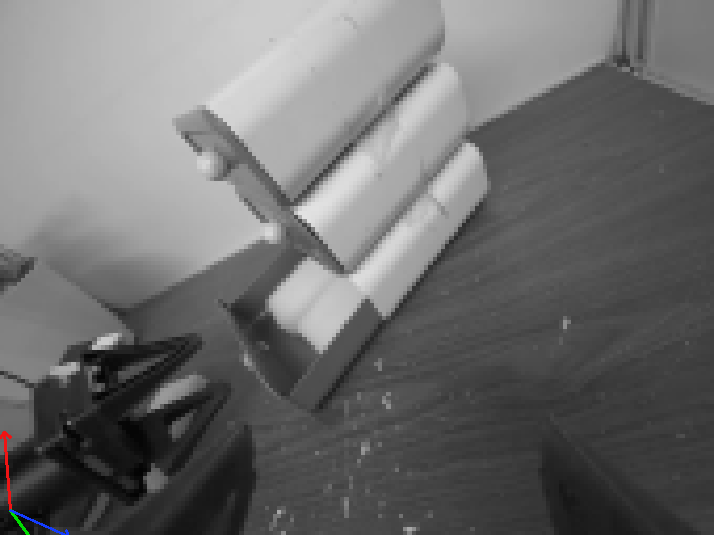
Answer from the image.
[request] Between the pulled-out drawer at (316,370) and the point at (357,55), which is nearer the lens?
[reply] The point at (357,55).
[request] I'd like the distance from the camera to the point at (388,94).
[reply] 9.5 inches.
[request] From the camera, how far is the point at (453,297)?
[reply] 12.1 inches.
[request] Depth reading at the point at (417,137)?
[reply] 10.4 inches.
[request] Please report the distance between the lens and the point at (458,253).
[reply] 13.6 inches.
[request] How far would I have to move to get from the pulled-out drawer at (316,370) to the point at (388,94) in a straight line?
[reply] 9.1 inches.
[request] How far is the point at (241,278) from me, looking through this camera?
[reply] 23.9 inches.
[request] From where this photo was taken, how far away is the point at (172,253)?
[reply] 27.0 inches.
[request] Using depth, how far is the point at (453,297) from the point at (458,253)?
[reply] 2.4 inches.
